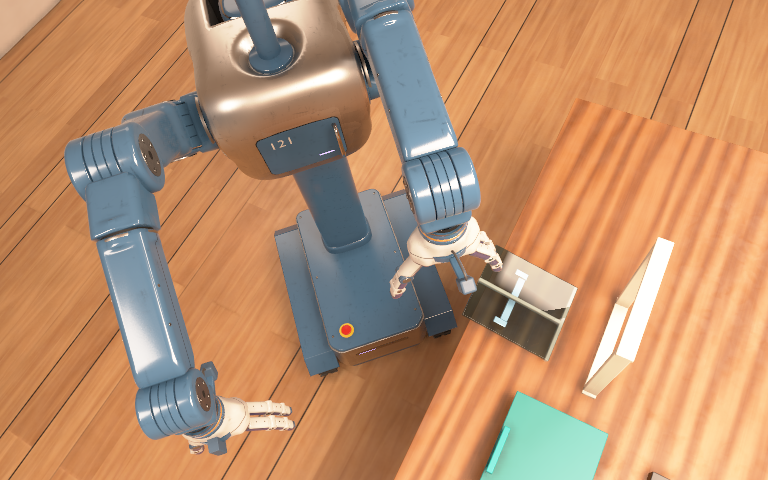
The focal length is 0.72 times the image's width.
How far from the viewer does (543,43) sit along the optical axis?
2.62 meters

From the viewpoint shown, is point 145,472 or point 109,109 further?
point 109,109

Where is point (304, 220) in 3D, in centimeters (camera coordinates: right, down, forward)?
(-28.6, -7.0, 200.3)

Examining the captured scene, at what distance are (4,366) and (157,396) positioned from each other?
1.99 meters

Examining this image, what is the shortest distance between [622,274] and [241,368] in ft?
4.59

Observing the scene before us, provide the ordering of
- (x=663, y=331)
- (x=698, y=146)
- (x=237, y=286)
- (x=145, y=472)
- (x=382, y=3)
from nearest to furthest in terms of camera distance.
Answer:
(x=382, y=3), (x=663, y=331), (x=698, y=146), (x=145, y=472), (x=237, y=286)

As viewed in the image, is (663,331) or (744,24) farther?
(744,24)

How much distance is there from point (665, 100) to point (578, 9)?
65.7 cm

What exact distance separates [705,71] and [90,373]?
9.293ft

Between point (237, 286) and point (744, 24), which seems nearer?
point (237, 286)

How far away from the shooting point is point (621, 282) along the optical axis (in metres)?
1.23

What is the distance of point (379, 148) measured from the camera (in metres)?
2.45

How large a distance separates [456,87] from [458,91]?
0.086 ft

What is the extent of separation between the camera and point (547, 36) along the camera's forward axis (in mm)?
2635

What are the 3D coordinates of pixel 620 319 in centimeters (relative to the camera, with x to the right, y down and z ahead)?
(50.3, 16.9, 118.4)

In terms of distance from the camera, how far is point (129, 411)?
2039 mm

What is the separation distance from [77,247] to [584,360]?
7.058ft

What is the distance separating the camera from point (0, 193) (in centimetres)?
259.9

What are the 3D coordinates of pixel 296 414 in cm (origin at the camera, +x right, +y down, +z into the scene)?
(-30.8, 61.5, 196.0)

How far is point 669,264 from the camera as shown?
123.7 centimetres

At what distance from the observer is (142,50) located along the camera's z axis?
2936 mm

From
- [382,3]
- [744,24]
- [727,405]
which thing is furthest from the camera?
[744,24]

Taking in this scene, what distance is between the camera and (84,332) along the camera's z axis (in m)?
2.21
